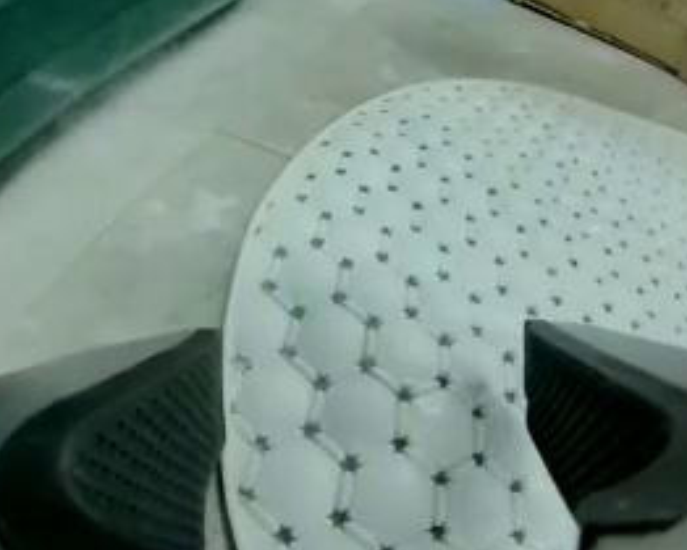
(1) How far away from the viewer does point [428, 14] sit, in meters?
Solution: 0.316
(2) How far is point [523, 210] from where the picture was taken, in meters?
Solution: 0.165
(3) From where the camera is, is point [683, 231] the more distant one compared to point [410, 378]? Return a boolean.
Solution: true
